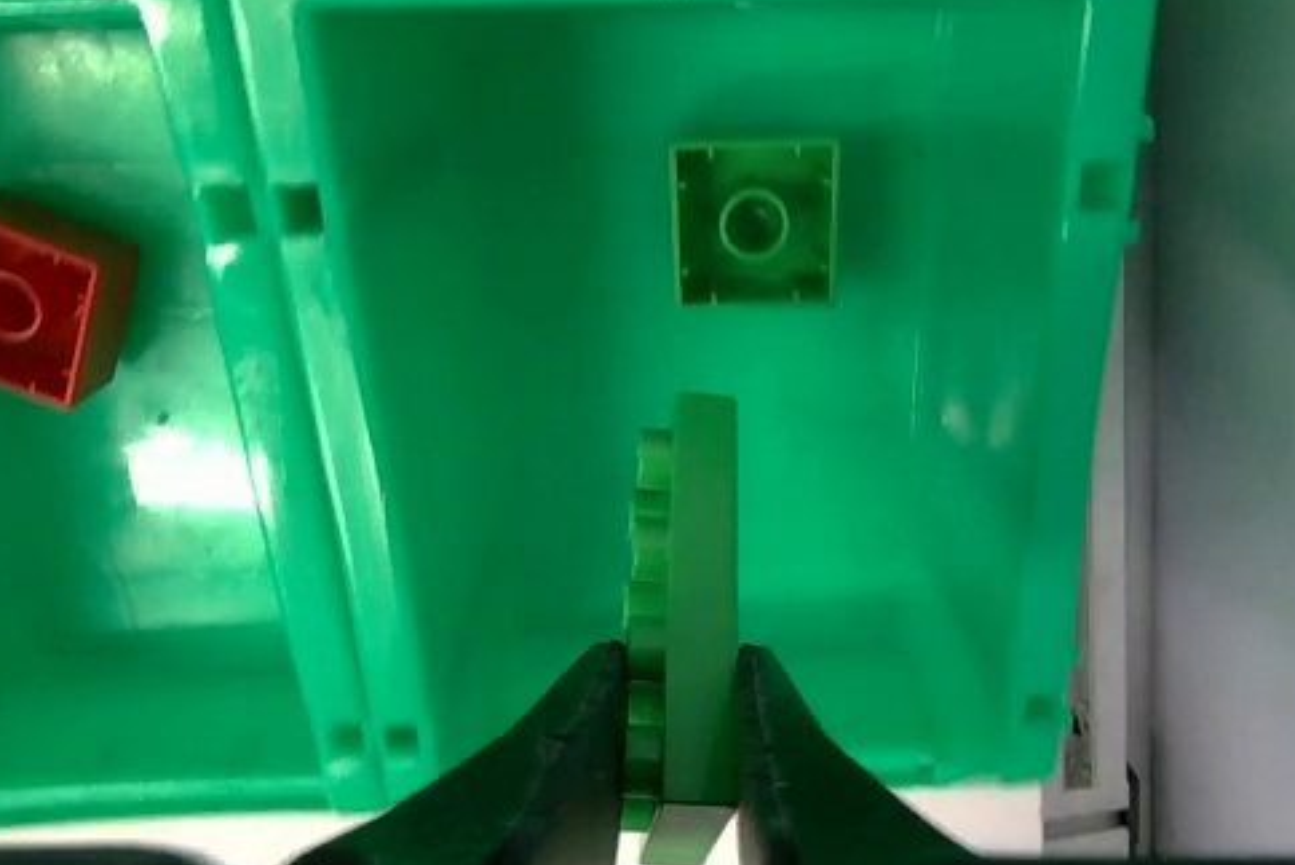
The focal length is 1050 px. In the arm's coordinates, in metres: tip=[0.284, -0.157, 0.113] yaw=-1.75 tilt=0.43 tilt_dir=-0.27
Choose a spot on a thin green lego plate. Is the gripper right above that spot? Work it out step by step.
Thin green lego plate: at (696, 555)
Spot straight below the gripper: (679, 668)
Error right in the picture ≈ 0.002 m
Error up in the picture ≈ 0.016 m
Picture right, in the arm's axes = (cos(yaw), sin(yaw)) = (cos(-1.75), sin(-1.75)) = (-0.178, -0.984)
Picture up, in the arm's axes = (-sin(yaw), cos(yaw)) = (0.984, -0.178)
Move = error right * picture right + error up * picture up = 0.002 * (-0.178, -0.984) + 0.016 * (0.984, -0.178) = (0.015, -0.005) m
Goal = tip + move = (0.284, -0.157) + (0.015, -0.005) = (0.299, -0.162) m
Length of the move = sqrt(0.015^2 + (-0.005)^2) = 0.016 m
Lined up (within 0.02 m)? 0.016 < 0.02, so yes
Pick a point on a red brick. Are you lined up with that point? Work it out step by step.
Red brick: at (14, 295)
Spot straight below the gripper: (679, 668)
Error right in the picture ≈ -0.130 m
Error up in the picture ≈ 0.036 m
Picture right, in the arm's axes = (cos(yaw), sin(yaw)) = (cos(-1.75), sin(-1.75)) = (-0.178, -0.984)
Picture up, in the arm's axes = (-sin(yaw), cos(yaw)) = (0.984, -0.178)
Move = error right * picture right + error up * picture up = -0.130 * (-0.178, -0.984) + 0.036 * (0.984, -0.178) = (0.059, 0.122) m
Goal = tip + move = (0.284, -0.157) + (0.059, 0.122) = (0.343, -0.035) m
Length of the move = sqrt(0.059^2 + 0.122^2) = 0.136 m
Lined up (within 0.02 m)? 0.136 >= 0.02, so no
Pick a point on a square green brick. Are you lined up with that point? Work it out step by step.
Square green brick: at (753, 218)
Spot straight below the gripper: (679, 668)
Error right in the picture ≈ 0.014 m
Error up in the picture ≈ 0.049 m
Picture right, in the arm's axes = (cos(yaw), sin(yaw)) = (cos(-1.75), sin(-1.75)) = (-0.178, -0.984)
Picture up, in the arm's axes = (-sin(yaw), cos(yaw)) = (0.984, -0.178)
Move = error right * picture right + error up * picture up = 0.014 * (-0.178, -0.984) + 0.049 * (0.984, -0.178) = (0.046, -0.022) m
Goal = tip + move = (0.284, -0.157) + (0.046, -0.022) = (0.330, -0.179) m
Length of the move = sqrt(0.046^2 + (-0.022)^2) = 0.051 m
Lined up (within 0.02 m)? 0.051 >= 0.02, so no
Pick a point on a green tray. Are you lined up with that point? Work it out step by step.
Green tray: at (271, 411)
Spot straight below the gripper: (679, 668)
Error right in the picture ≈ -0.061 m
Error up in the picture ≈ 0.032 m
Picture right, in the arm's axes = (cos(yaw), sin(yaw)) = (cos(-1.75), sin(-1.75)) = (-0.178, -0.984)
Picture up, in the arm's axes = (-sin(yaw), cos(yaw)) = (0.984, -0.178)
Move = error right * picture right + error up * picture up = -0.061 * (-0.178, -0.984) + 0.032 * (0.984, -0.178) = (0.042, 0.054) m
Goal = tip + move = (0.284, -0.157) + (0.042, 0.054) = (0.326, -0.103) m
Length of the move = sqrt(0.042^2 + 0.054^2) = 0.068 m
Lined up (within 0.02 m)? 0.068 >= 0.02, so no
